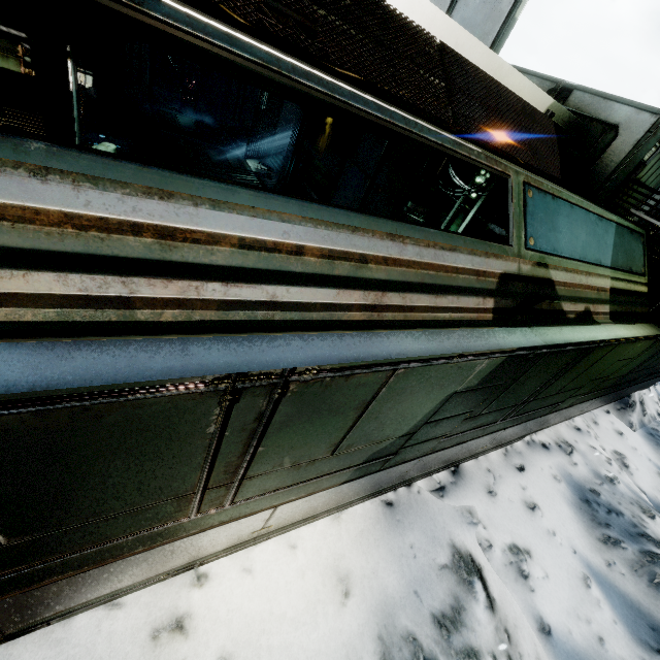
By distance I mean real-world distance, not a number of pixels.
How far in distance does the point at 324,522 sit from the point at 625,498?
6098 mm

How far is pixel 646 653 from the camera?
4328 mm

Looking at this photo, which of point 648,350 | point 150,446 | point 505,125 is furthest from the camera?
point 648,350

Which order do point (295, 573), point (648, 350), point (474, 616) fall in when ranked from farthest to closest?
point (648, 350) > point (474, 616) > point (295, 573)

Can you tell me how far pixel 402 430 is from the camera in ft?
8.96

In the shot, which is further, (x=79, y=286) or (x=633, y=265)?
(x=633, y=265)

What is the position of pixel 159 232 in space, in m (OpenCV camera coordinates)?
(-0.68, -0.39, 1.31)

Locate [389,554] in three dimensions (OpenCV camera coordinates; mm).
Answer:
(703, 2659, 3912)

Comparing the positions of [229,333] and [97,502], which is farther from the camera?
[97,502]

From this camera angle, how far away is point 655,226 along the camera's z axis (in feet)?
15.7

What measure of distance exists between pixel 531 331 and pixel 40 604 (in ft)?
13.3

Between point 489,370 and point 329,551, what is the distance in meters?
2.73

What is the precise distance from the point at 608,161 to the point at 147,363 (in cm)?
697

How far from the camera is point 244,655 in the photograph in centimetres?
284

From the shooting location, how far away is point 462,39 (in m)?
3.77

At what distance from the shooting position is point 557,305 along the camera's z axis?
127 inches

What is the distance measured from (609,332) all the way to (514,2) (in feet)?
22.5

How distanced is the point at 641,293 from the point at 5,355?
257 inches

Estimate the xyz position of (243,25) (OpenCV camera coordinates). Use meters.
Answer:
(-0.55, -1.96, 2.12)

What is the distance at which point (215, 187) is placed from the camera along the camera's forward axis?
4.70ft

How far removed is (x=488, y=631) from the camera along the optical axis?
3646 mm

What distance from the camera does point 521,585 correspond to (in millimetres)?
4359
